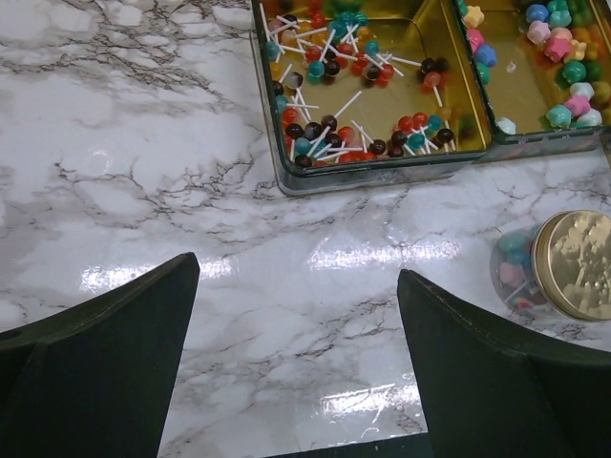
Query: Tell me the distance between the camera and the point at (54, 160). Reply in plain English.
Result: The camera is separated from the point at (54, 160) by 11.0 inches.
Query: Depth check: which is nearer the camera, the point at (445, 399) or the point at (185, 43)? Reply in plain English.
Result: Of the point at (185, 43) and the point at (445, 399), the one nearer the lens is the point at (445, 399).
Query: Now find how far the point at (183, 86) is from the point at (411, 65). Reply in plain English.
Result: The distance from the point at (411, 65) to the point at (183, 86) is 8.5 inches.
Query: Work out how far the point at (183, 86) is from the camera's viewpoint. Reply in plain English.
Result: The range from the camera to the point at (183, 86) is 12.4 inches.
Query: Tell which is farther away: the point at (14, 364) or the point at (411, 65). Reply in plain English.
Result: Given the point at (14, 364) and the point at (411, 65), the farther one from the lens is the point at (411, 65).
Query: How far away does the point at (278, 182) sit from the point where this was shot? Reply in plain English.
Result: Judging by eye, the point at (278, 182) is 12.0 inches from the camera.
Query: What distance separates the point at (278, 182) from the point at (185, 43)? Reply in plain English.
Result: The estimated distance from the point at (185, 43) to the point at (278, 182) is 5.9 inches.
